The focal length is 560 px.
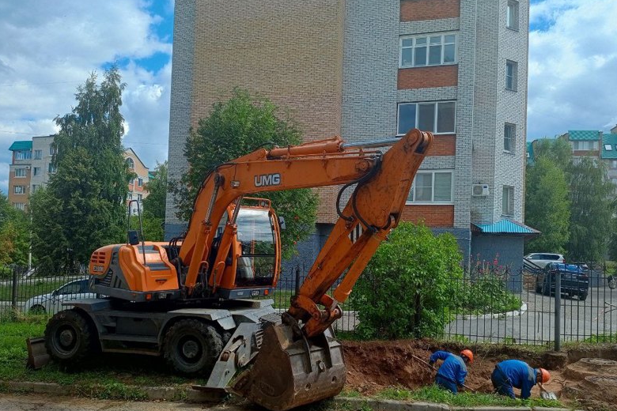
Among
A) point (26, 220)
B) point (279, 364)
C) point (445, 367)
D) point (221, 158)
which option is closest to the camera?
point (279, 364)

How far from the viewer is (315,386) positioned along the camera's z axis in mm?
6530

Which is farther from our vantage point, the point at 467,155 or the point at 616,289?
the point at 467,155

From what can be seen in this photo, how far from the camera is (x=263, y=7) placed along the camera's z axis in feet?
80.4

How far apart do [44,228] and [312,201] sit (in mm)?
16467

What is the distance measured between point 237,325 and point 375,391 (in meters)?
2.27

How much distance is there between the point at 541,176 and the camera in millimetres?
42554

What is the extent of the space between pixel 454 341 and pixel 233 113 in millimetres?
10009

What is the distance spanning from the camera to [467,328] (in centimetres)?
1226

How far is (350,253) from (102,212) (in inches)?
986

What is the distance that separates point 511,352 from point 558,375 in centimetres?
88

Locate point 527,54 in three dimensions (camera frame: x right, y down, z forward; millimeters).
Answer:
(9933, -6877, 25399)

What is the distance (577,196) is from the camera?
154ft

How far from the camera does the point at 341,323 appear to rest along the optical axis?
12.0 m

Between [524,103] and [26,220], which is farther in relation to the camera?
[26,220]

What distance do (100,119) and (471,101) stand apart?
23355 millimetres

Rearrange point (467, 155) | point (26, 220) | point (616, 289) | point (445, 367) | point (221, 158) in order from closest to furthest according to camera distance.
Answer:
1. point (445, 367)
2. point (616, 289)
3. point (221, 158)
4. point (467, 155)
5. point (26, 220)

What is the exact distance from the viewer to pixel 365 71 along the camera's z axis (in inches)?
927

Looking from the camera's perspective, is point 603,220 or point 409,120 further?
point 603,220

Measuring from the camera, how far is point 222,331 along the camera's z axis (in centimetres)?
813

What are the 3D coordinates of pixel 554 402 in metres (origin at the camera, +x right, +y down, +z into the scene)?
(3.11, 2.49, 6.97)

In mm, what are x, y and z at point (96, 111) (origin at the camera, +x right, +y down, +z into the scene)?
(-13060, -5834, 35368)

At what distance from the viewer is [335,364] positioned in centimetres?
688
